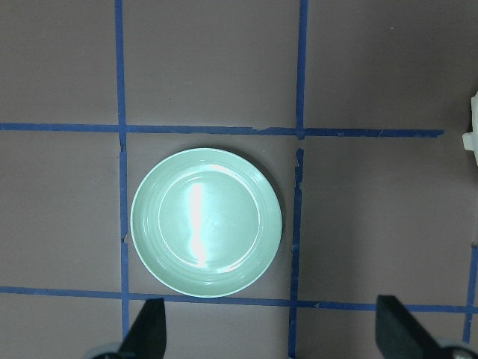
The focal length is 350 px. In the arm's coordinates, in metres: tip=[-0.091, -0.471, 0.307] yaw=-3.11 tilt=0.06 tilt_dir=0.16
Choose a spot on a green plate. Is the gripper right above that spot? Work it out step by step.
Green plate: at (205, 221)
Spot straight below the gripper: (263, 197)
Gap right in the picture ~ -0.081 m
Gap up in the picture ~ -0.034 m
Picture right, in the arm's axes = (cos(yaw), sin(yaw)) = (cos(-3.11), sin(-3.11)) = (-1.000, -0.032)
Picture up, in the arm's axes = (-sin(yaw), cos(yaw)) = (0.032, -1.000)
Move = gap right * picture right + gap up * picture up = -0.081 * (-1.000, -0.032) + (-0.034) * (0.032, -1.000) = (0.080, 0.037) m
Goal = tip + move = (-0.091, -0.471) + (0.080, 0.037) = (-0.011, -0.434) m
Distance to move = sqrt(0.080**2 + 0.037**2) = 0.088 m
Lined up (within 0.02 m)? 0.088 >= 0.02, so no
